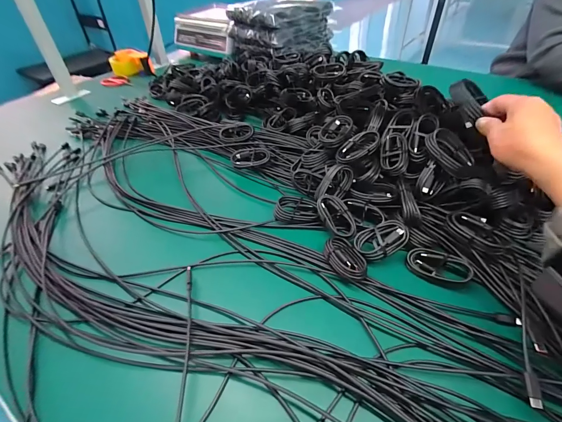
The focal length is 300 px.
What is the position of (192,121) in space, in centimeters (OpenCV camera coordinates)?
(-20.5, -20.7, 69.4)

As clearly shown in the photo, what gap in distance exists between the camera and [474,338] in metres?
0.328

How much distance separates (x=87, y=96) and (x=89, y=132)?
0.315 metres

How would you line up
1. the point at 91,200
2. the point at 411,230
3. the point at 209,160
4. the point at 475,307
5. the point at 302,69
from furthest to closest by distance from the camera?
1. the point at 302,69
2. the point at 209,160
3. the point at 91,200
4. the point at 411,230
5. the point at 475,307

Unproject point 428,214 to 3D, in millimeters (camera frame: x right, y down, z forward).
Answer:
(216, 5, 438)

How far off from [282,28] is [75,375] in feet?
3.175

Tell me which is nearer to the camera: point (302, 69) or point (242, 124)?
point (242, 124)

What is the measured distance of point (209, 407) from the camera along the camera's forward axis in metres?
0.288

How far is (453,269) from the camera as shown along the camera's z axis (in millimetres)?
395

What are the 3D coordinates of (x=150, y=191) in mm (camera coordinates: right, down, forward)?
(-236, -36, 541)

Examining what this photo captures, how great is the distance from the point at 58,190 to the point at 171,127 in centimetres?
25.8

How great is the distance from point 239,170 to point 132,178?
206 mm

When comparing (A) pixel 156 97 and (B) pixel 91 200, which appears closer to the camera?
(B) pixel 91 200

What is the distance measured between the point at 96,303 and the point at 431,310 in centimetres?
40.1

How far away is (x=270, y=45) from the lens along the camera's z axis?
926 millimetres

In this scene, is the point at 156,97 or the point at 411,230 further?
the point at 156,97

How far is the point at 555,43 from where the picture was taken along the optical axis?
0.813 m

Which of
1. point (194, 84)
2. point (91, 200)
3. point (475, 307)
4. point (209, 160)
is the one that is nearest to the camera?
point (475, 307)

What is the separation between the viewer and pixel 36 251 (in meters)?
0.412

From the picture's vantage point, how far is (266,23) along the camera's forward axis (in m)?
0.885

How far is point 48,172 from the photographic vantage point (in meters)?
0.594

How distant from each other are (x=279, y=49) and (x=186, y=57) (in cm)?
49.1

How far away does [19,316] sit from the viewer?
36.4cm
